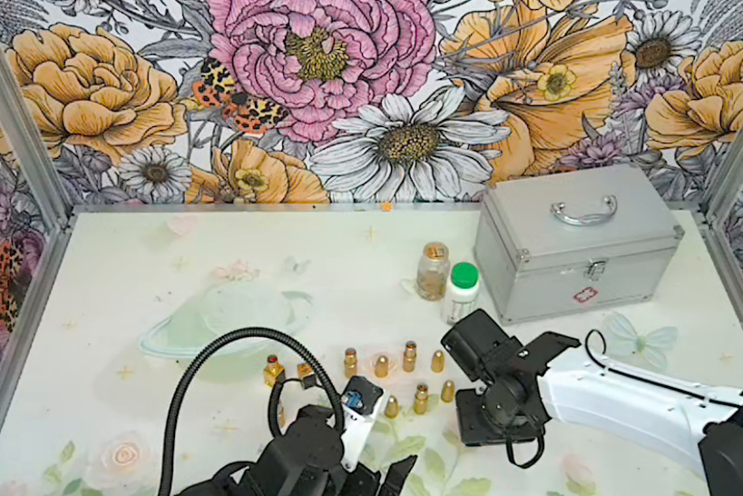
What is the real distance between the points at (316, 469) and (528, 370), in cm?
22.1
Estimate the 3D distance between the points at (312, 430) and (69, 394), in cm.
53.4
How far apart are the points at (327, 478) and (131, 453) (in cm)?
43.5
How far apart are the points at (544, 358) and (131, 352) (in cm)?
65.5
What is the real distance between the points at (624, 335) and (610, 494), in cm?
26.8
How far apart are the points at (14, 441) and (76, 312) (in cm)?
22.5
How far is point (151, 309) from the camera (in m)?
1.104
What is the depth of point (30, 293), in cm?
118.4
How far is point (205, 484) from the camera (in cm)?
63.5
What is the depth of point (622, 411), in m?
0.579
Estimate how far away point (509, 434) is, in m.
0.793
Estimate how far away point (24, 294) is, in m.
1.168
